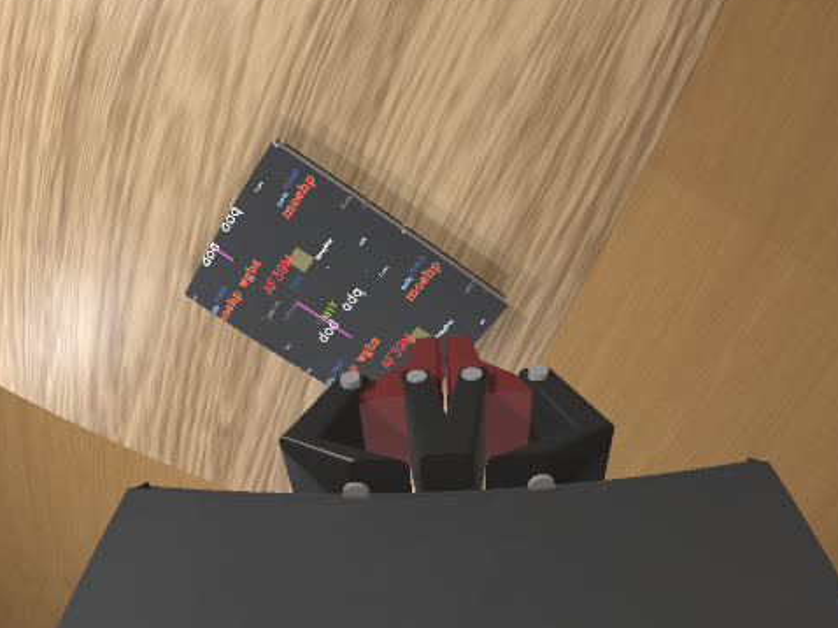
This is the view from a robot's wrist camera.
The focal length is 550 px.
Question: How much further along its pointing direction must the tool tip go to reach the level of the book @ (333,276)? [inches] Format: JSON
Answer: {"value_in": 9.2}

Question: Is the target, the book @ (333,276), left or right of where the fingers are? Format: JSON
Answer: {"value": "left"}

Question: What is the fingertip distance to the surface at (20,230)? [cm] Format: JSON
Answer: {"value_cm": 44.1}

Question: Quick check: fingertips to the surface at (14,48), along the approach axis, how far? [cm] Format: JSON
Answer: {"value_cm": 25.4}

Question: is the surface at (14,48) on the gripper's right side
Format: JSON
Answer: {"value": false}

